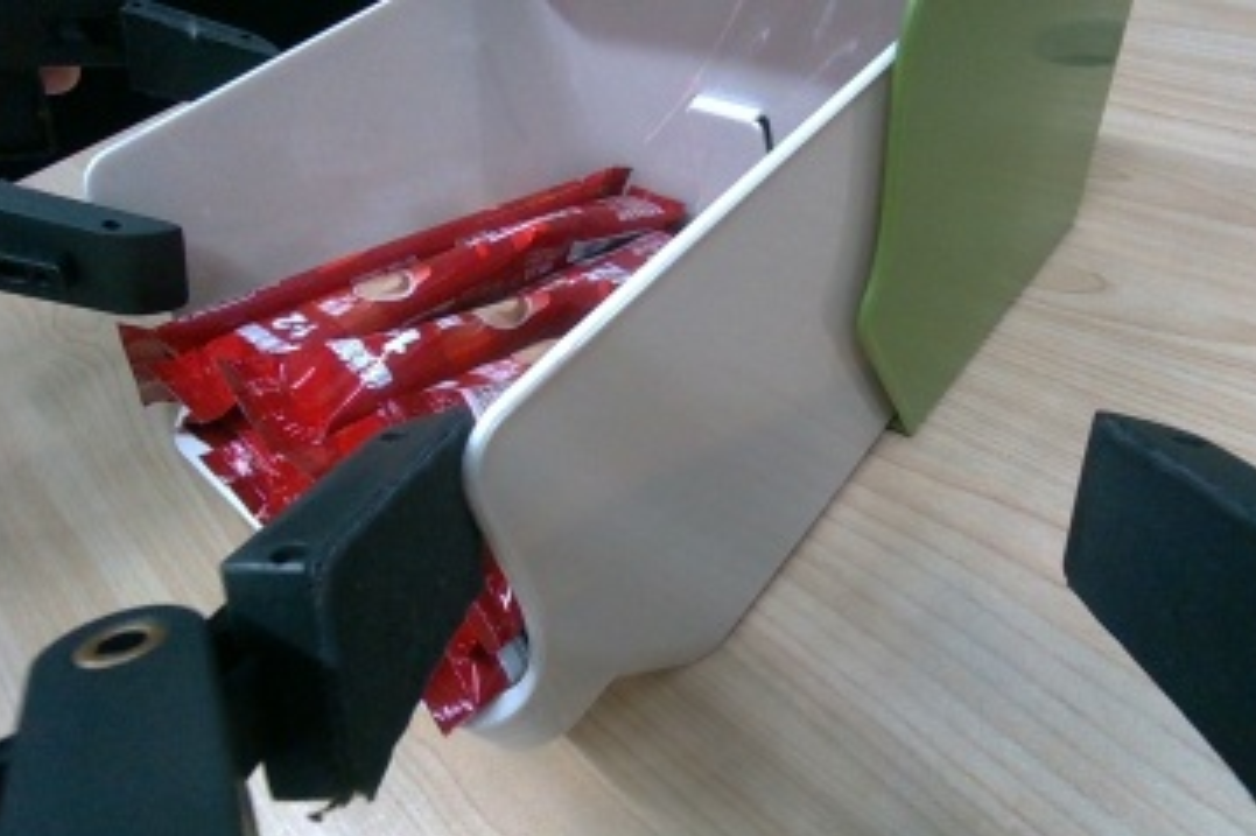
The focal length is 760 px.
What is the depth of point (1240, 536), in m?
0.07
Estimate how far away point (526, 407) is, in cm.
8.5
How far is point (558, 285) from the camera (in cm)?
19.6
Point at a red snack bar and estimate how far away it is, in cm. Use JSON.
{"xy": [474, 271], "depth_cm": 19.6}
